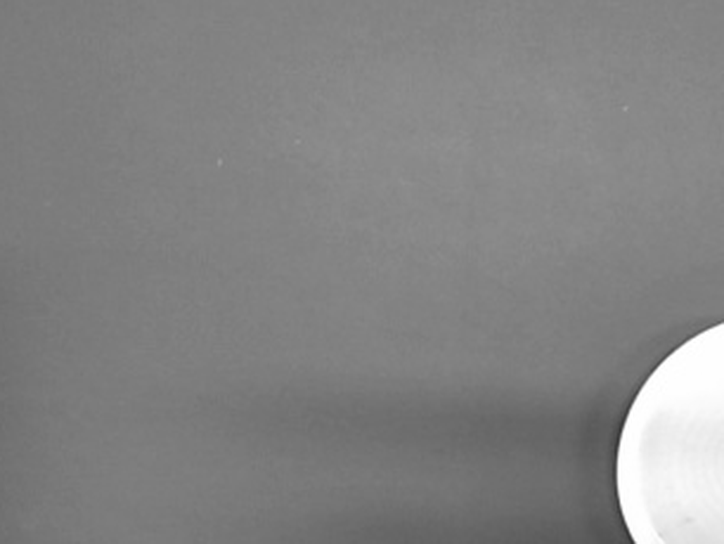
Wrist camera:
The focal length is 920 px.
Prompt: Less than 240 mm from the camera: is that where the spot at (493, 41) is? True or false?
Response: false

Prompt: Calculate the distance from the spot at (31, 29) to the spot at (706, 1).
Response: 393 mm

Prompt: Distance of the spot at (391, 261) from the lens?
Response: 553 mm

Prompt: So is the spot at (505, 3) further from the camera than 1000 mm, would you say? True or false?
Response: false

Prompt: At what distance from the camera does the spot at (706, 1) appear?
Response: 524 mm

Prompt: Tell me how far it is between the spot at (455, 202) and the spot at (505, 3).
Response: 117 mm

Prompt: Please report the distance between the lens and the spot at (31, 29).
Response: 584 mm

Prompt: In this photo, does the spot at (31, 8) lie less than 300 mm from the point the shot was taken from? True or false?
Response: false

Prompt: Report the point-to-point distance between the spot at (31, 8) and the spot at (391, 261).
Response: 257 mm

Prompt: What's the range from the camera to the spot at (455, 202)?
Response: 547 mm

